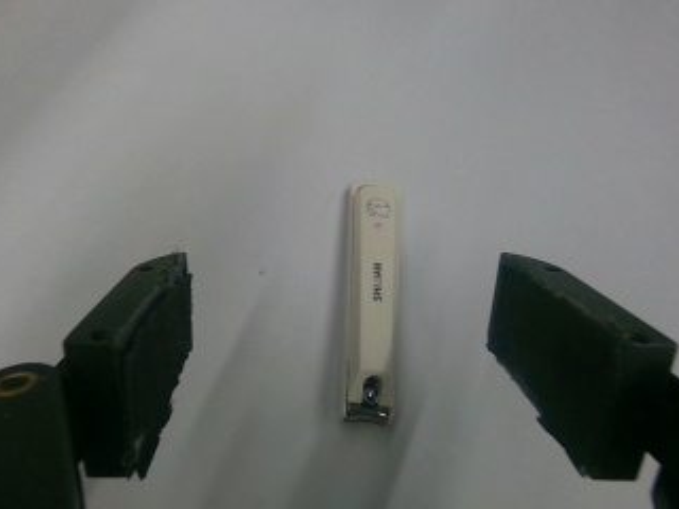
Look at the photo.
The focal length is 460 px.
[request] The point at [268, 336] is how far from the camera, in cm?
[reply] Close to 12.9 centimeters.
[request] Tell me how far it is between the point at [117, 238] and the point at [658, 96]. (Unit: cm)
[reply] About 20.3 centimeters.
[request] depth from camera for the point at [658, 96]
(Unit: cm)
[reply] I'd estimate 18.6 centimeters.
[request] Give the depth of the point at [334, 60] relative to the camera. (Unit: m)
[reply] About 0.173 meters.
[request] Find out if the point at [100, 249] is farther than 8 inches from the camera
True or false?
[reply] false
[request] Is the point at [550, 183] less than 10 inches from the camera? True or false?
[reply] true
